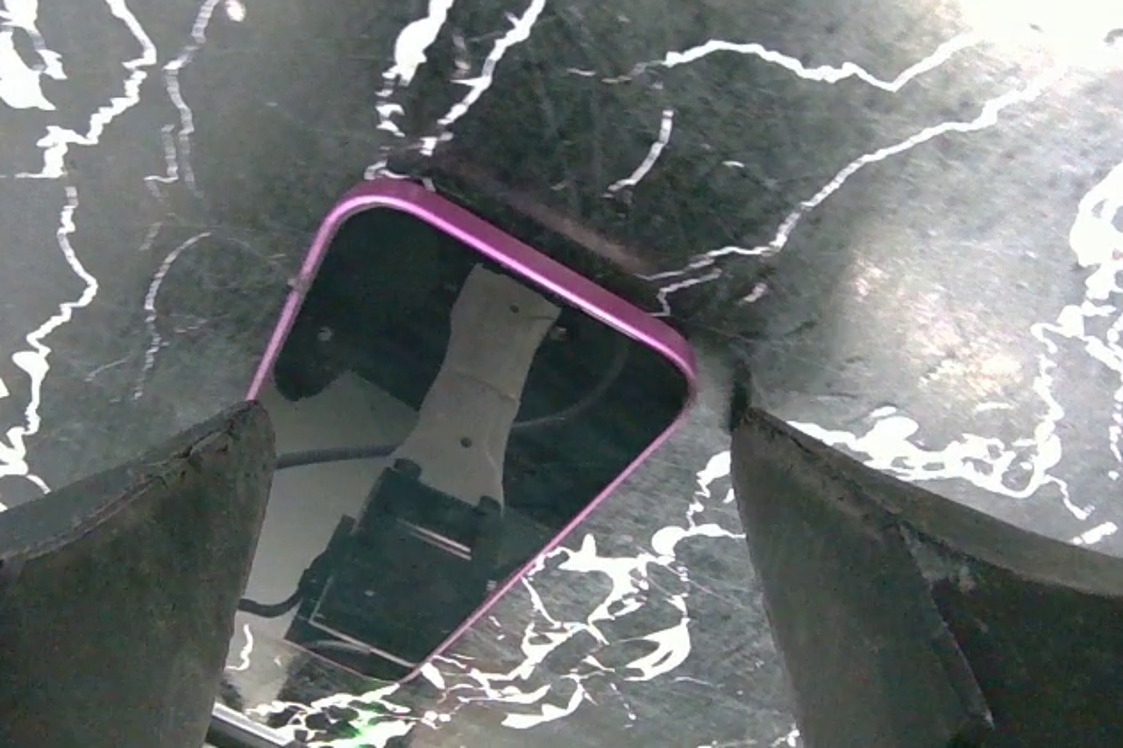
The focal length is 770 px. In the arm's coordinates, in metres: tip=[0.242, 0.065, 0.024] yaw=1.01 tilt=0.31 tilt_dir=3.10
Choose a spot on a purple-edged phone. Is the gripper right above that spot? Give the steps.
Purple-edged phone: at (471, 388)
Going straight down, the gripper lands at: (500, 416)
Gap right in the image ≈ -0.006 m
Gap up in the image ≈ 0.007 m
Image right, in the arm's axes = (cos(yaw), sin(yaw)) = (cos(1.01), sin(1.01)) = (0.532, 0.847)
Image up, in the arm's axes = (-sin(yaw), cos(yaw)) = (-0.847, 0.532)
Move = gap right * image right + gap up * image up = -0.006 * (0.532, 0.847) + 0.007 * (-0.847, 0.532) = (-0.009, -0.001) m
New position = tip + move = (0.242, 0.065) + (-0.009, -0.001) = (0.233, 0.064) m
Length of the move = sqrt((-0.009)^2 + (-0.001)^2) = 0.009 m
Lined up (within 0.02 m)? 0.009 < 0.02, so yes
